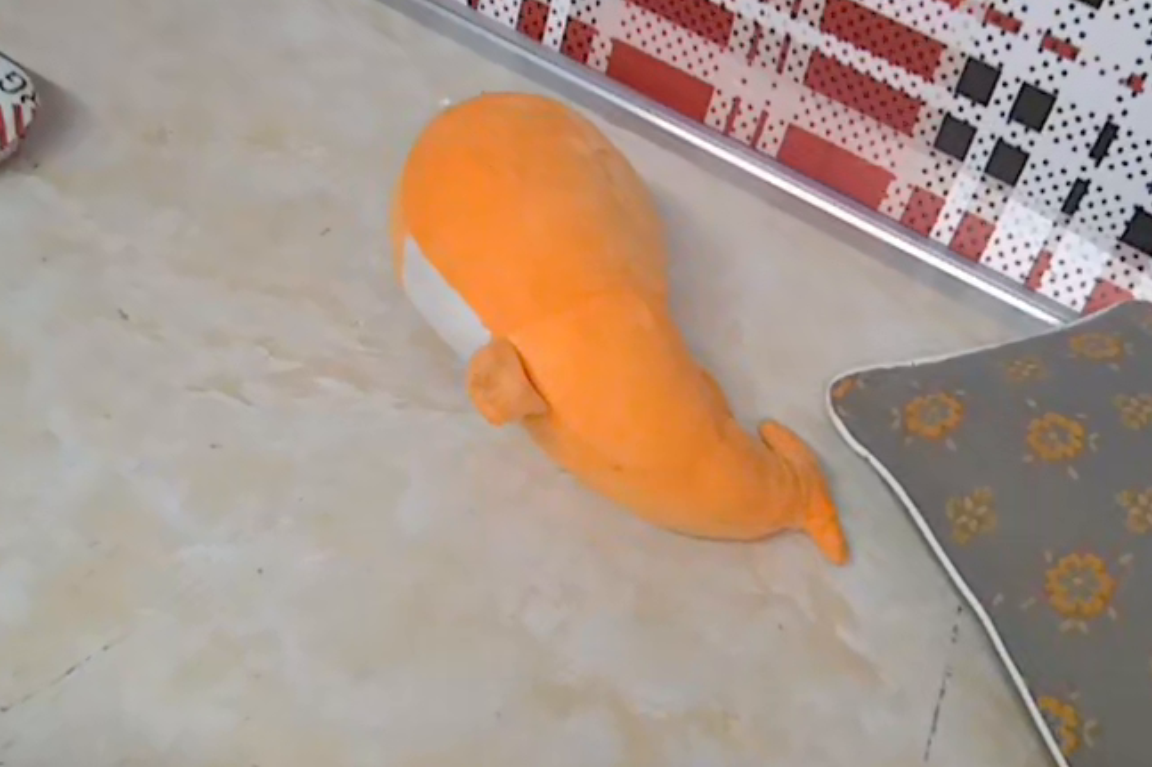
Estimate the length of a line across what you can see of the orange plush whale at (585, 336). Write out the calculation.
Physical size ≈ 18.7 cm
Edge pixels: (444, 112), (712, 538)
Size in the image = √((712 − 444)² + (538 − 112)²) = 503 px
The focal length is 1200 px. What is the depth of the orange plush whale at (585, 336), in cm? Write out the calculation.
Distance from the camera = focal length × physical size / size in the image = 1200 × 18.7 / 503 = 44.6 cm
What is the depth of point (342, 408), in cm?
48.7
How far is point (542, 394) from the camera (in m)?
0.45
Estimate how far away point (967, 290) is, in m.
0.65
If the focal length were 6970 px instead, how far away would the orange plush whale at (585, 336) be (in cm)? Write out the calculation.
Distance from the camera = focal length × physical size / size in the image = 6970 × 18.7 / 503 = 259.1 cm
